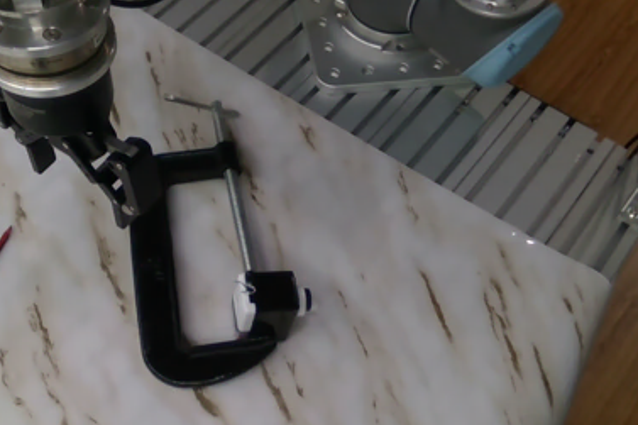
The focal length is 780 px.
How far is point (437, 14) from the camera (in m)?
0.893
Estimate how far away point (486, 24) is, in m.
0.842
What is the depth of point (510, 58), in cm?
85.8
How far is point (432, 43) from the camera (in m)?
0.923
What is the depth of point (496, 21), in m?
0.835
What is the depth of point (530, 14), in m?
0.833
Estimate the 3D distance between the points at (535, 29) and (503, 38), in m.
0.033
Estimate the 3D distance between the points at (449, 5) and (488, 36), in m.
0.055
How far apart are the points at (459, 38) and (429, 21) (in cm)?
4.7
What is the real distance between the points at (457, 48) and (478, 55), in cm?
2.7
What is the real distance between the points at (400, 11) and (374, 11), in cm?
4.7
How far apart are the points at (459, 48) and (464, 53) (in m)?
0.008
